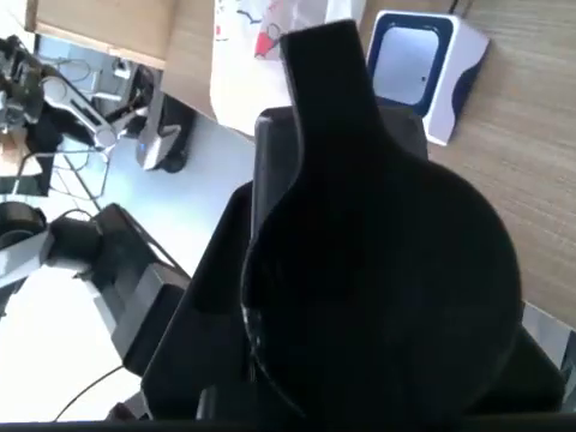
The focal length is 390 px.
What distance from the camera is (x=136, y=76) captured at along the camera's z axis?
2010mm

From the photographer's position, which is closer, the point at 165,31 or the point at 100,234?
the point at 100,234

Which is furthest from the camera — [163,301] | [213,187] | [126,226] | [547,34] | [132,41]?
[213,187]

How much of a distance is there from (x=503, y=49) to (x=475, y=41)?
0.031 metres

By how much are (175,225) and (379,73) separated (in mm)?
1931

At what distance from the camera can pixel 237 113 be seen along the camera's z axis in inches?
19.06

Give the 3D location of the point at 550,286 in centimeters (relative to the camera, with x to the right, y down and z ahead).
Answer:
(22.8, 6.1, 34.0)

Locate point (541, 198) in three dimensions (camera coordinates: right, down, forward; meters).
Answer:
(0.224, -0.015, 0.345)

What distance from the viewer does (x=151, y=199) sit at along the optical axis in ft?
7.885

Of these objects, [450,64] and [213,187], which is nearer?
[450,64]

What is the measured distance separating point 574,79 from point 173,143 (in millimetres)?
1890

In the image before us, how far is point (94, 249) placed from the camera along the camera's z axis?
613 mm

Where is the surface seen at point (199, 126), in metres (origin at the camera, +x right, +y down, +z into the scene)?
(-0.466, -0.473, 2.070)

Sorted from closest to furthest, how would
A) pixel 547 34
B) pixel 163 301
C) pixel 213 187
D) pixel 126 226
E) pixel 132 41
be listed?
1. pixel 547 34
2. pixel 163 301
3. pixel 126 226
4. pixel 132 41
5. pixel 213 187

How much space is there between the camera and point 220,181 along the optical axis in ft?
6.259

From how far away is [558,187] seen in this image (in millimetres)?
336

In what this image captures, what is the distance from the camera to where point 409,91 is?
0.373 m

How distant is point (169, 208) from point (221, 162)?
0.527 metres

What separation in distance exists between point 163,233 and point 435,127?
208.5cm

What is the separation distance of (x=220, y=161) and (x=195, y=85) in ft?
3.790

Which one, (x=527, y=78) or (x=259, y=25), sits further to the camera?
(x=259, y=25)

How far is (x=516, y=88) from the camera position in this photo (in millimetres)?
361

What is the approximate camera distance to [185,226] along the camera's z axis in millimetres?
2101
